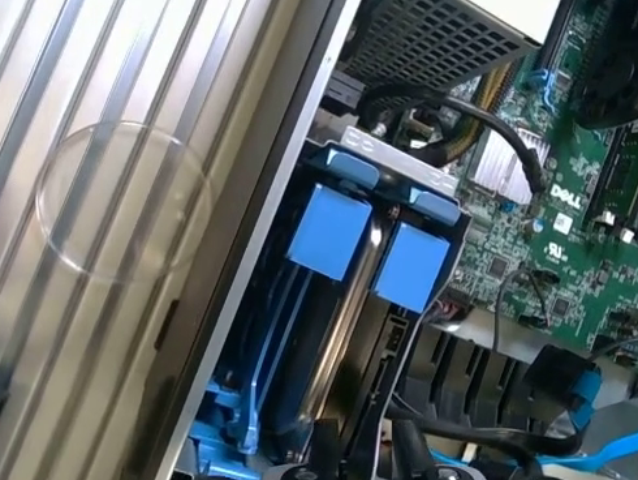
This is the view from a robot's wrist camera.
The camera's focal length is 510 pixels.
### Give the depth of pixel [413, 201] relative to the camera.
about 17.0 cm

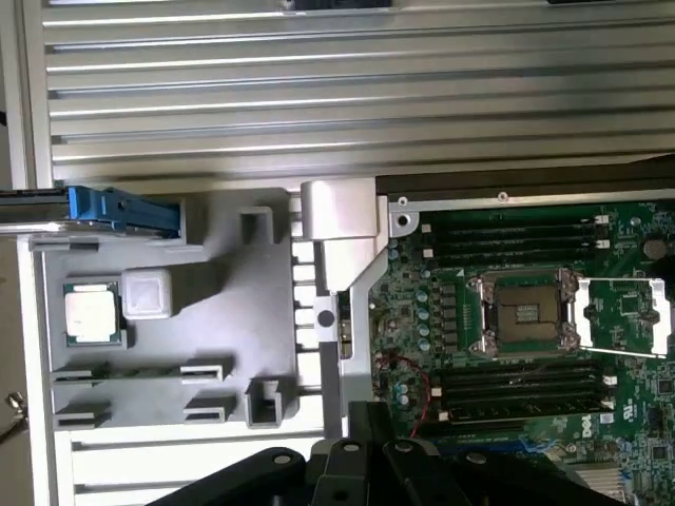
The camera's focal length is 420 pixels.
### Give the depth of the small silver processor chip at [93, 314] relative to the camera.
about 35.2 cm

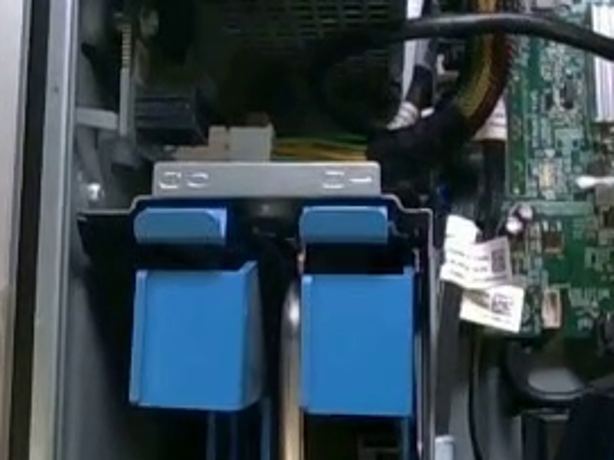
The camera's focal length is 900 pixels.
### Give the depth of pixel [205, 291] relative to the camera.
about 17.4 cm

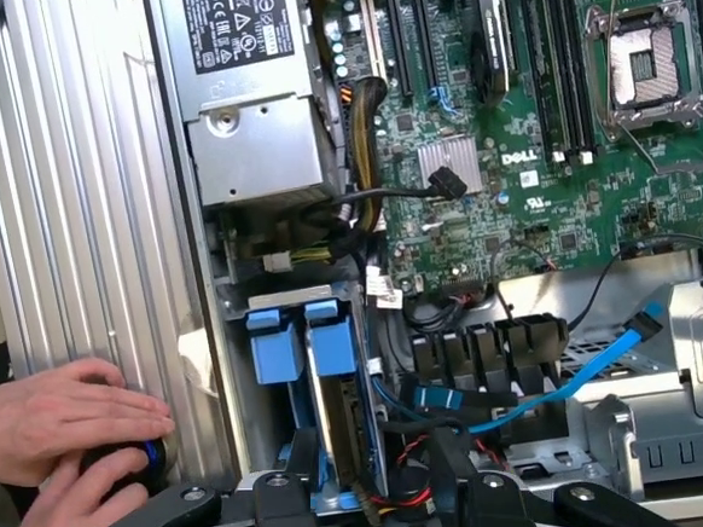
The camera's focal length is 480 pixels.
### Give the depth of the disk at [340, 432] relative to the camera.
about 25.9 cm

